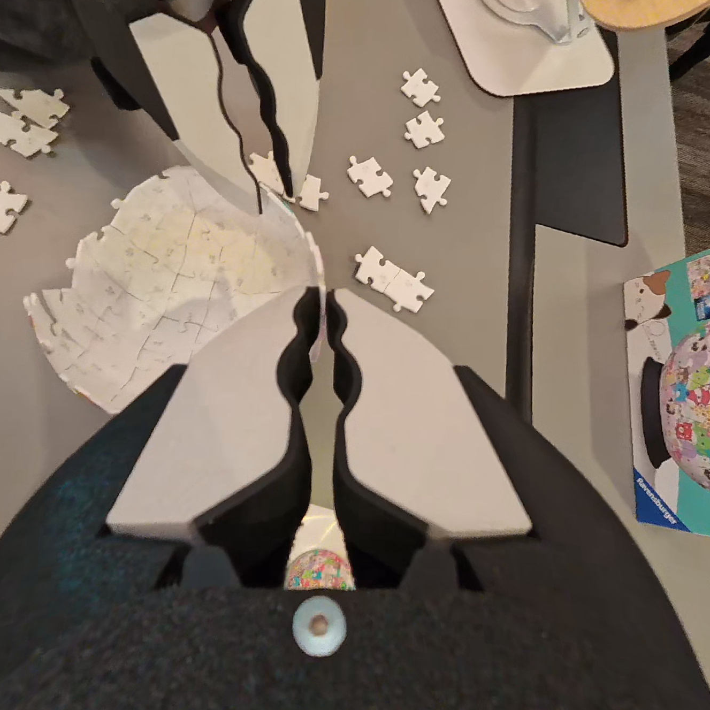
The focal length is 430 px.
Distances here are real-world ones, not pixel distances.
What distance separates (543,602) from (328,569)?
23.6 centimetres

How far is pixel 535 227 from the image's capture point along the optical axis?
0.371m

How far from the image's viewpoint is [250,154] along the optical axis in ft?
1.004

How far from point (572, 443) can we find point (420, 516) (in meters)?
0.314

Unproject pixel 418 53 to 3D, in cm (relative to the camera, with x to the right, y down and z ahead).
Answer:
(5.4, -27.0, 37.0)

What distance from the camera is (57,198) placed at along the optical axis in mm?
260

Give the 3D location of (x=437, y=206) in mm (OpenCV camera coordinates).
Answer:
(65, -122, 346)

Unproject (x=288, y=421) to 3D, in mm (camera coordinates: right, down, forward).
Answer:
(-13, 12, 80)

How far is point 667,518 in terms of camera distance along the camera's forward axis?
1.055 ft

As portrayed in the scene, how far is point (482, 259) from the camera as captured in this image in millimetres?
349

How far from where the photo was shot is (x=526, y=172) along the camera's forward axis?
1.245ft

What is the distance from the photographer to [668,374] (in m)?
0.335

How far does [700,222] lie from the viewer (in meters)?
1.438

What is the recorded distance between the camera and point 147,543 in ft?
0.201
